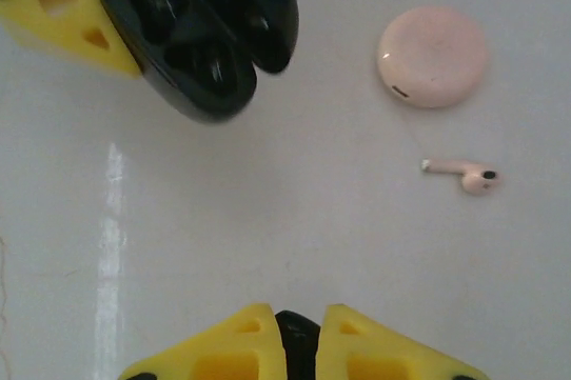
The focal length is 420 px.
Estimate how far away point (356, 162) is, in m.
0.191
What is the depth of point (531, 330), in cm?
16.9
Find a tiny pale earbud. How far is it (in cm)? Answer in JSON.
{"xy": [480, 180], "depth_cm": 17.4}
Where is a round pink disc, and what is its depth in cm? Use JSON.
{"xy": [433, 52], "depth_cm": 18.5}
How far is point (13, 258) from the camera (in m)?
0.180
